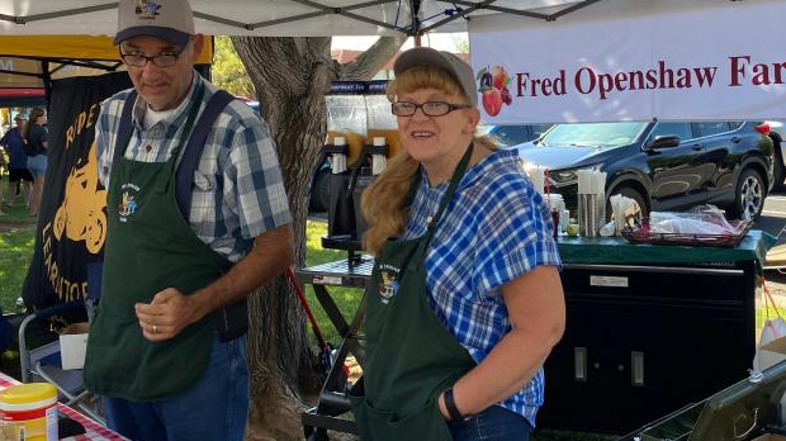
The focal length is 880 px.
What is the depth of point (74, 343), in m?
3.320
